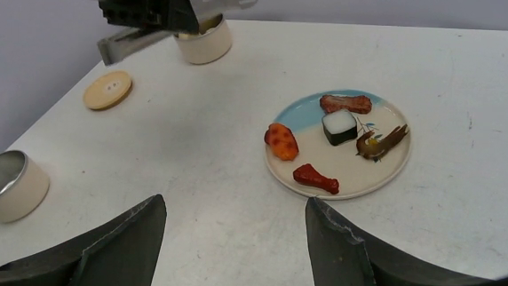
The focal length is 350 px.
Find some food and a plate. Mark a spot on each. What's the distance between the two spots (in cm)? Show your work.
Food: pixel (306, 175), depth ≈ 46.0 cm
Plate: pixel (360, 175), depth ≈ 46.0 cm
Offset in the image plane ≈ 7.1 cm
Depth offset = 46.0 − 46.0 = 0.0 cm
Straight-line distance = √(offset in the image plane² + depth offset²) = √(7.1² + 0.0²) = 7.1 cm
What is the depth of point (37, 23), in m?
0.785
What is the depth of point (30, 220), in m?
0.583
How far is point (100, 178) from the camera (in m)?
0.603
